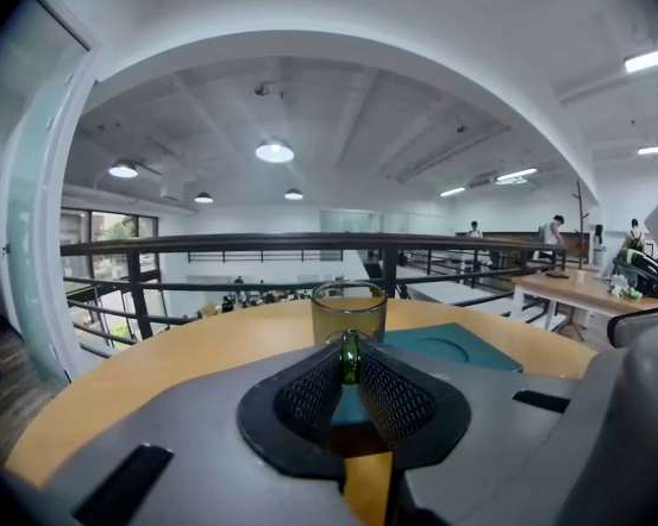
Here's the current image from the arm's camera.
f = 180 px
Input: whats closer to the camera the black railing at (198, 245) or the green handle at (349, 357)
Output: the green handle
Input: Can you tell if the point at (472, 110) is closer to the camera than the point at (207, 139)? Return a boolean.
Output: true
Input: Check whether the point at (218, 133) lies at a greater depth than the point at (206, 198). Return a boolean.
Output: false
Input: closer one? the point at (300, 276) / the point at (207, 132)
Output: the point at (207, 132)
